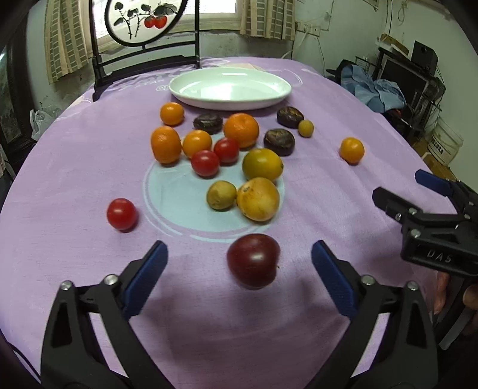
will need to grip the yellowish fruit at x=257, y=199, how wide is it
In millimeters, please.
Roughly 35 mm

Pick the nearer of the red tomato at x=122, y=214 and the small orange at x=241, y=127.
The red tomato

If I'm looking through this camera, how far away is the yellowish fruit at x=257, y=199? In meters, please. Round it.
Roughly 0.14 m

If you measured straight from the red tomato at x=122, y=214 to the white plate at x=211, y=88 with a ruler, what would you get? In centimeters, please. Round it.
Roughly 34 cm

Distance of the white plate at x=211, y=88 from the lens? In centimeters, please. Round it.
Roughly 36 cm

